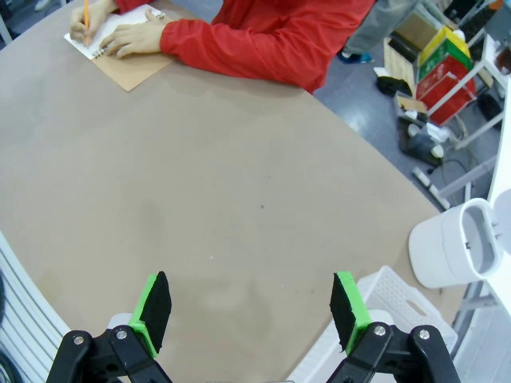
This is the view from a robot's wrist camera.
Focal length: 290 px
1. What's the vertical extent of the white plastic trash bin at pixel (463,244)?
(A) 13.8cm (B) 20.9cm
A
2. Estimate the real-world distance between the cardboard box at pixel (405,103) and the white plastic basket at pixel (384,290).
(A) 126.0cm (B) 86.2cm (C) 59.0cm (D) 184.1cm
D
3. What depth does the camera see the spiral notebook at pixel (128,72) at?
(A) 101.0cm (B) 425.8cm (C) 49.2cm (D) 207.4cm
C
